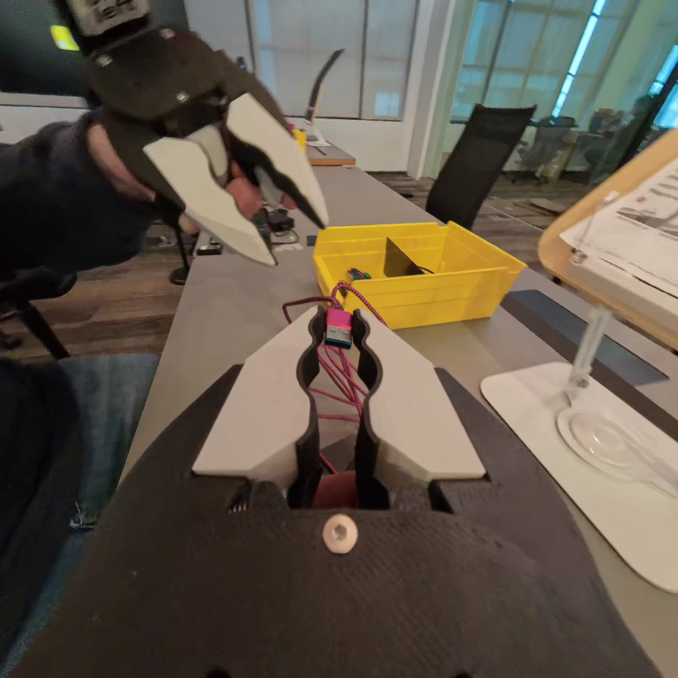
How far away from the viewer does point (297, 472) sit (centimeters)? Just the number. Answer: 7.3
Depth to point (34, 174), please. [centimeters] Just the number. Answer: 24.3
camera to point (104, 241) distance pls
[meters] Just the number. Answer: 0.288
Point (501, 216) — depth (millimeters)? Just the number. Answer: 3309
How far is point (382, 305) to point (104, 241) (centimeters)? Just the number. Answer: 33.2
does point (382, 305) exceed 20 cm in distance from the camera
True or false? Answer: True.
